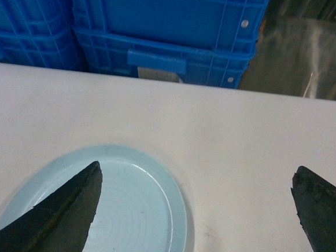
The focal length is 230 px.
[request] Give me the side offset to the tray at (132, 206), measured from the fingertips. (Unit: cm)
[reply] left by 5.8
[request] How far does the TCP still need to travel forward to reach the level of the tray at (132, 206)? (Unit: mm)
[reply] 95
